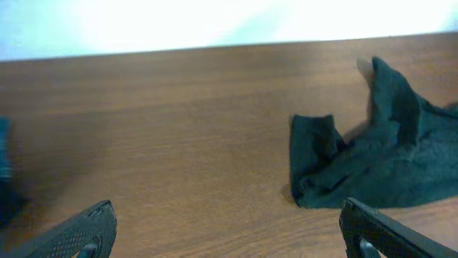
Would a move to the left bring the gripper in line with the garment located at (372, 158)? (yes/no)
No
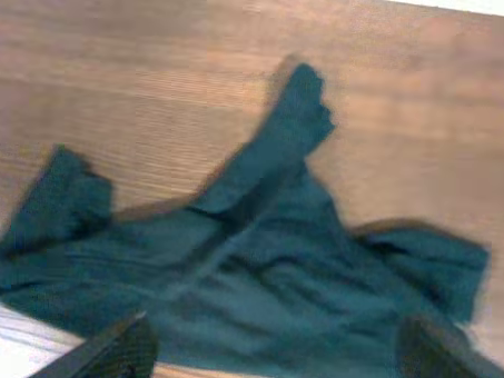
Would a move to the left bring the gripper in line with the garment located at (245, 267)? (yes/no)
Yes
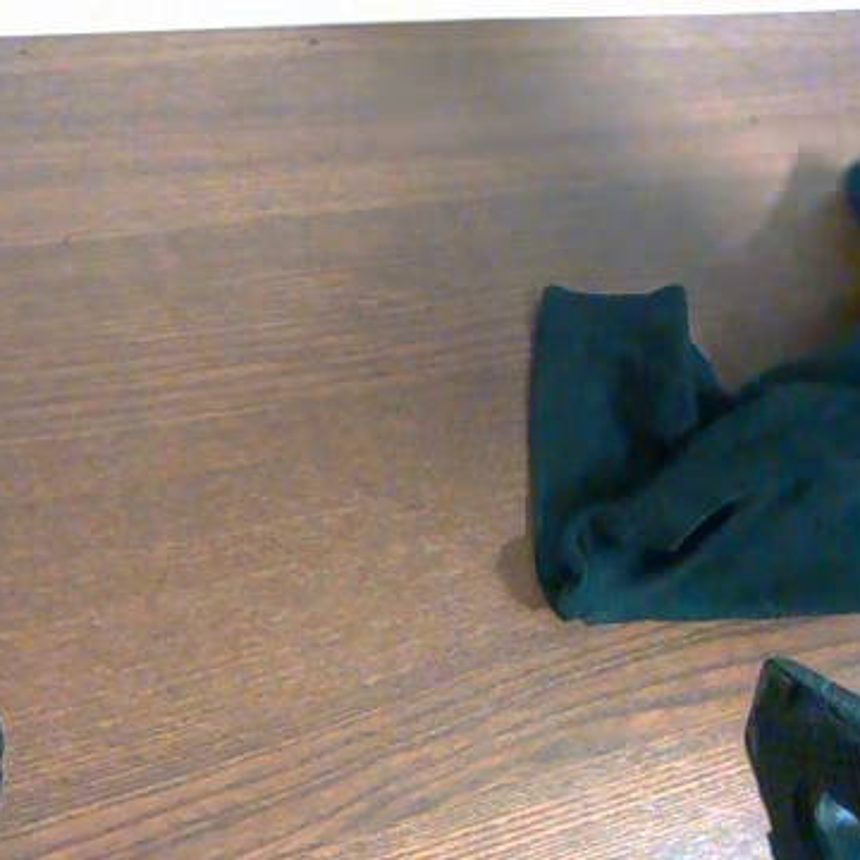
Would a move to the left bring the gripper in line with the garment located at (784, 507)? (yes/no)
No
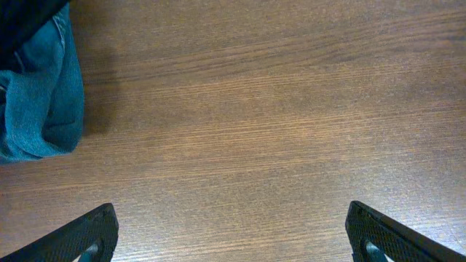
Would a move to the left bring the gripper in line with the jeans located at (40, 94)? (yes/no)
Yes
